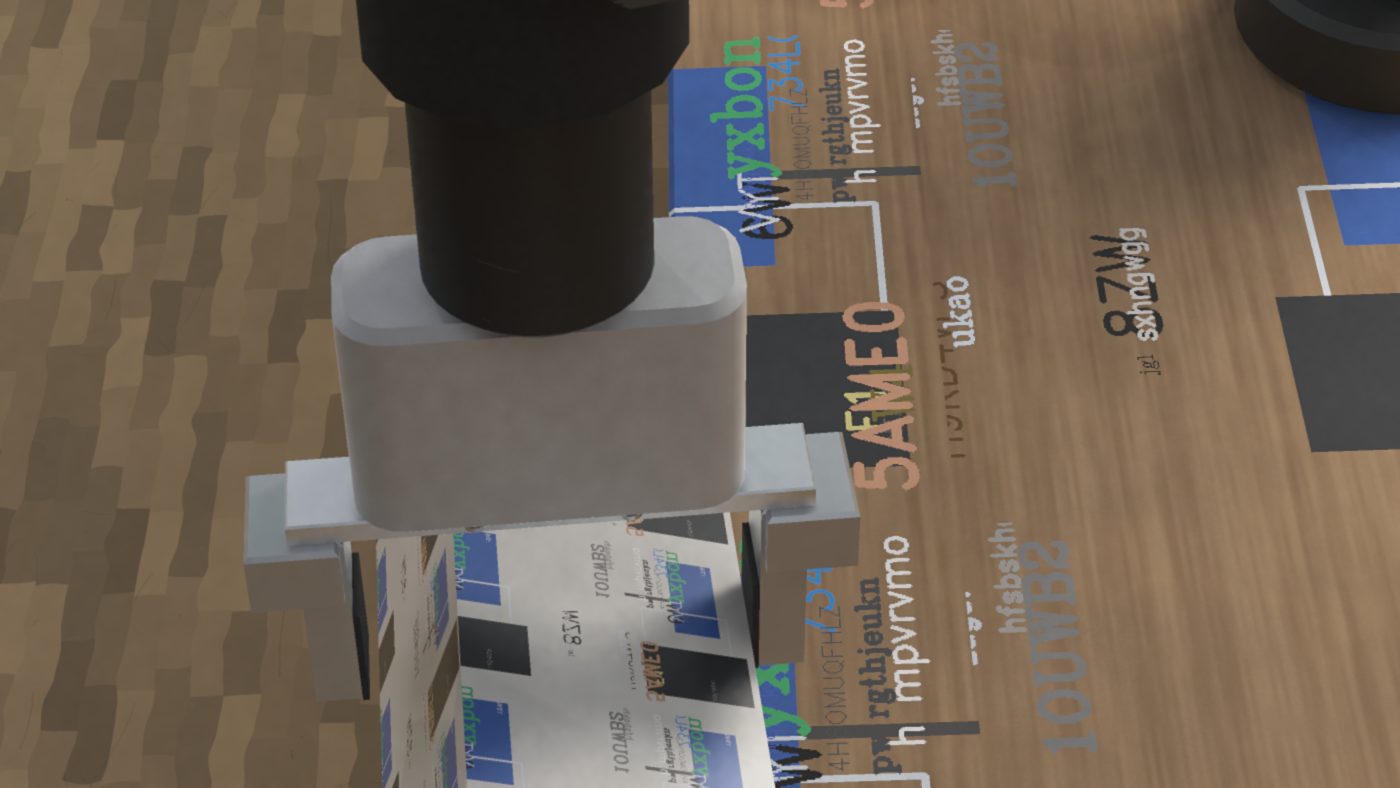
Input: The surface at 546,649 vs the surface at 256,462, which is nearer the lens?
Output: the surface at 546,649
Input: is the camera less than 90 inches away from the surface at 1047,258
Output: yes
Input: what depth is the surface at 658,704 at
Output: 23.9 inches
Input: I'd like to know which is nearer the camera: the surface at 583,782 or the surface at 862,250.
Output: the surface at 583,782
Input: Depth estimate for the surface at 246,704, please.
Output: 63.3 inches
